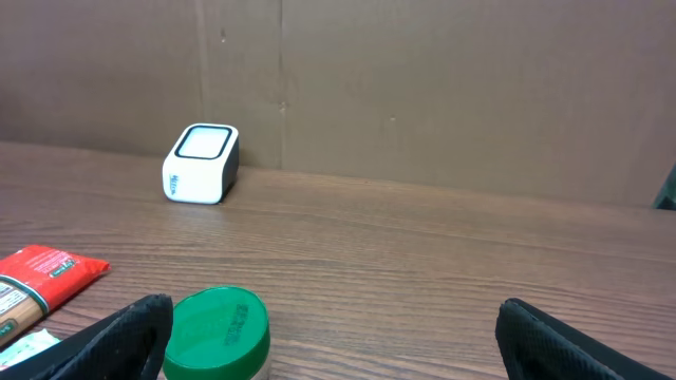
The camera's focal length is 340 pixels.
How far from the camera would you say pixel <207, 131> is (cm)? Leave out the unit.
55.3
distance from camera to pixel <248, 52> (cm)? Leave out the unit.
57.2
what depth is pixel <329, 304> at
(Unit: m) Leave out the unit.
0.347
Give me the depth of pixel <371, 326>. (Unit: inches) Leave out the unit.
12.7
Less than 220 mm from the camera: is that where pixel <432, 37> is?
No
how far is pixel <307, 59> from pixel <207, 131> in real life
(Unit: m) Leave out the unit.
0.202
